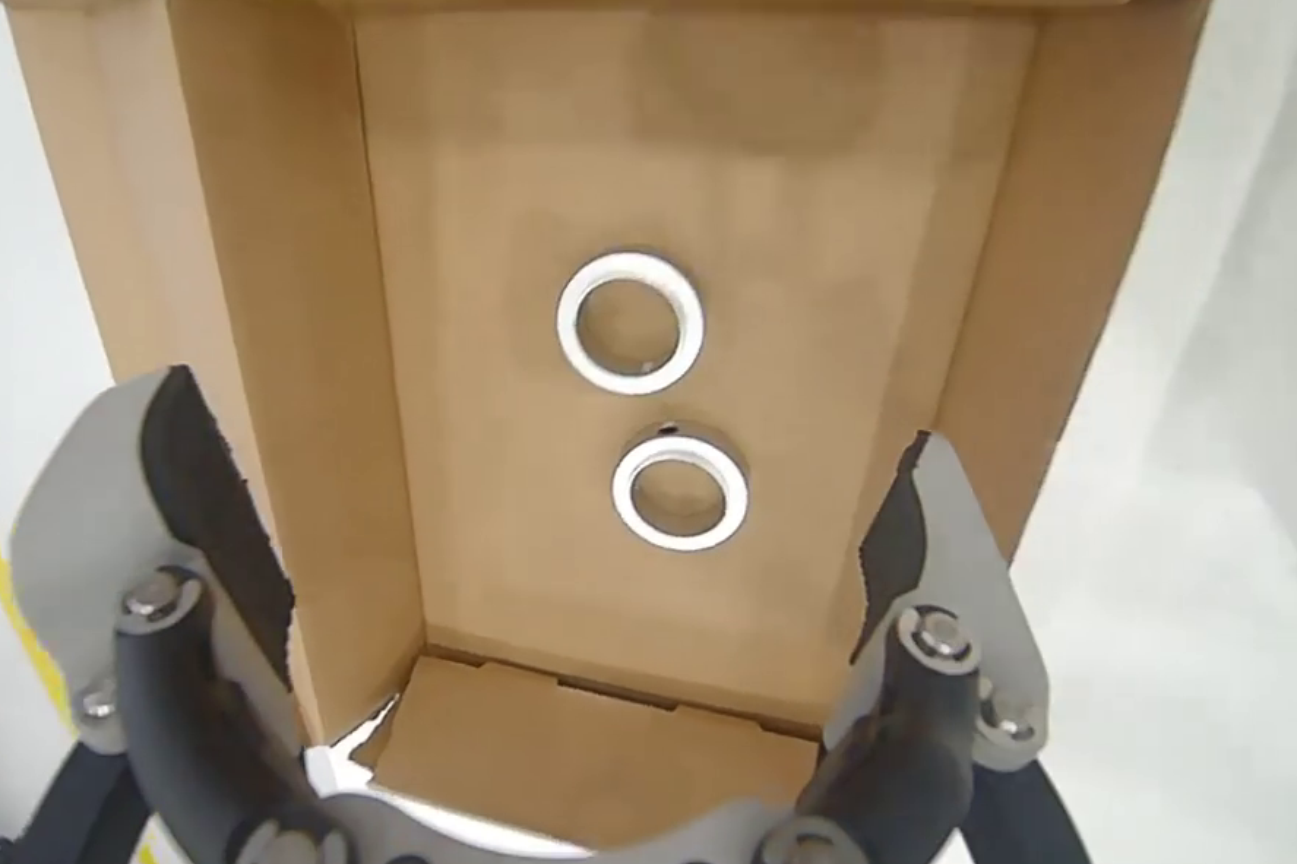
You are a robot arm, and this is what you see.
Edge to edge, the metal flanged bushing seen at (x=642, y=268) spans 0.049 m.
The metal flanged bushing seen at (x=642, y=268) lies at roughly 0.224 m from the camera.
